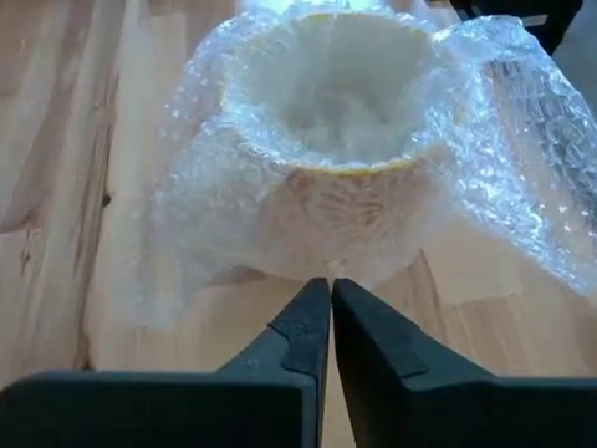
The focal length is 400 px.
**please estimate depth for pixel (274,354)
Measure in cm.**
Roughly 6.5 centimetres

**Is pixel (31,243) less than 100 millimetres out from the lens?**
No

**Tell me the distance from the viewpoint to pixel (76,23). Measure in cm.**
Roughly 37.0 centimetres

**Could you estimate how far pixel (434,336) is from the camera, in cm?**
Roughly 20.5 centimetres

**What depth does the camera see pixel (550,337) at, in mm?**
Roughly 202 millimetres

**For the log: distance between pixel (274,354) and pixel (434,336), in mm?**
Roughly 163 millimetres

